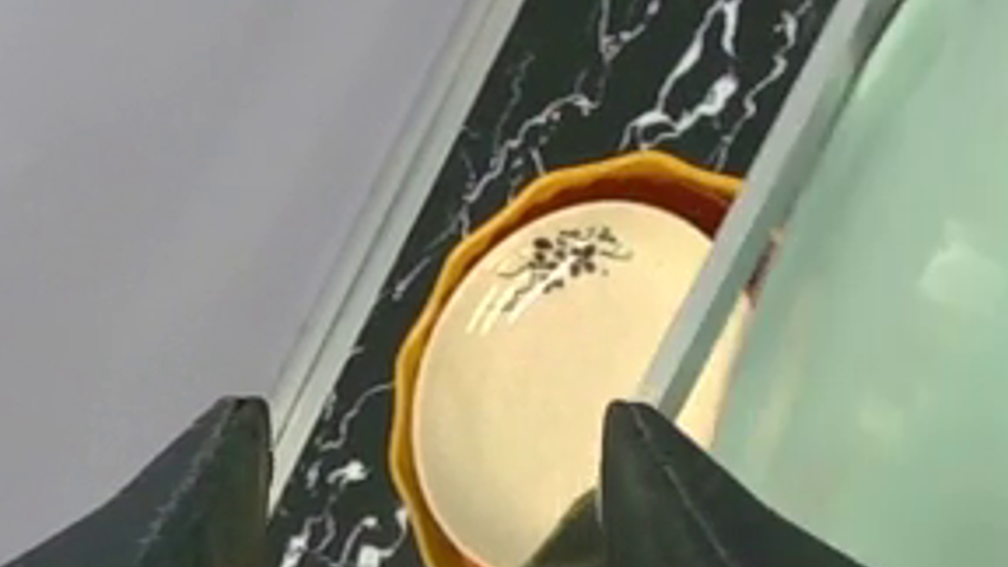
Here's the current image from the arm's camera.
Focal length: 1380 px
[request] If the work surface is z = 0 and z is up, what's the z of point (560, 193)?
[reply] Roughly 2.6 inches
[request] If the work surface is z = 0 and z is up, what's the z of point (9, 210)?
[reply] Roughly 6.3 inches
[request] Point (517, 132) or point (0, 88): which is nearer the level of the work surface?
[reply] Point (517, 132)
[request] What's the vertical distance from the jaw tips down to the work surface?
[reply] Roughly 14.9 inches
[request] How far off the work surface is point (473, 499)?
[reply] Roughly 2.7 inches
